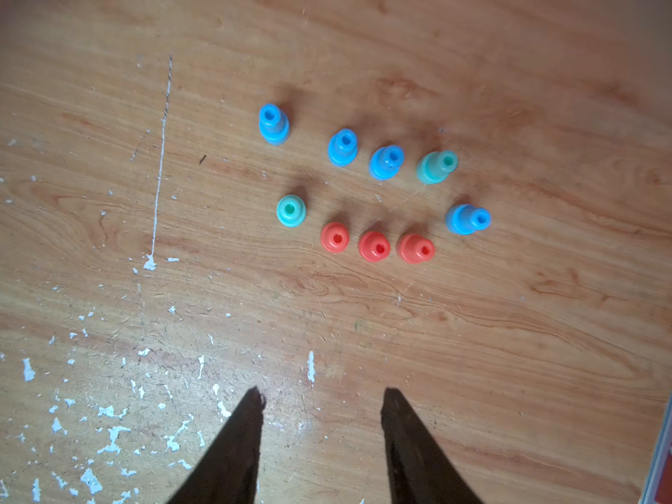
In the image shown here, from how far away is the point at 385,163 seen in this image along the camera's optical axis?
0.769 ft

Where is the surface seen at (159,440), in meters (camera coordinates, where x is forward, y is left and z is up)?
(0.261, 0.166, -0.165)

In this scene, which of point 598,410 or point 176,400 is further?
point 598,410

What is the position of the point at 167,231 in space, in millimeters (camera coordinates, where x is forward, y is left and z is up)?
(250, 154, 18)

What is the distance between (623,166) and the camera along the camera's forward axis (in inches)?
11.65

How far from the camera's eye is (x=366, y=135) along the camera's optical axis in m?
0.265

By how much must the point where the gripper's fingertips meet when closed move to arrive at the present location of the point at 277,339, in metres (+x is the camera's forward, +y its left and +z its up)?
(0.172, 0.052, -0.029)

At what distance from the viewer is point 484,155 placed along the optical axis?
0.916ft

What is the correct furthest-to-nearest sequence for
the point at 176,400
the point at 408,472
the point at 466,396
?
the point at 466,396
the point at 176,400
the point at 408,472

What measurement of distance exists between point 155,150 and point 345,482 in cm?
34.5

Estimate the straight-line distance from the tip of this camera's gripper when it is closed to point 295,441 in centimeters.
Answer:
22.0

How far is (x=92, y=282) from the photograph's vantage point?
246 millimetres

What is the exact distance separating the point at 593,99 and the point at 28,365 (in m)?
0.583

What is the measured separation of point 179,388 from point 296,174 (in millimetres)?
216

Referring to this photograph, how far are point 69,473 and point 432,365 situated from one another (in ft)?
1.161

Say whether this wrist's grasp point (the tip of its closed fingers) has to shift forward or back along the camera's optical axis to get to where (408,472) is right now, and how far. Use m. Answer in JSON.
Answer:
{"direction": "back", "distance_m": 0.023}

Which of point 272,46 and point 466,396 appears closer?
point 272,46

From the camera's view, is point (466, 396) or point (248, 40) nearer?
point (248, 40)

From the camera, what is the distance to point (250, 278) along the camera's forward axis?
0.261 meters

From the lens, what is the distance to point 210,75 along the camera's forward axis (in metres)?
0.246

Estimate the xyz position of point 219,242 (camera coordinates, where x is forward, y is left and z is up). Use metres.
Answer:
(0.256, 0.108, 0.008)

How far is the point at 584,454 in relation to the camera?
0.312 metres

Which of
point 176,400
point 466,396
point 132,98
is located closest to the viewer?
point 132,98

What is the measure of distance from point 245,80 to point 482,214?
236mm

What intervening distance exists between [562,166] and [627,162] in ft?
0.226

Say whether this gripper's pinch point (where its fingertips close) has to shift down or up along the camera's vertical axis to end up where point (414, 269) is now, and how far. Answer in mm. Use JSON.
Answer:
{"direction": "up", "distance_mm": 33}

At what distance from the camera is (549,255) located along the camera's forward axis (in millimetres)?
294
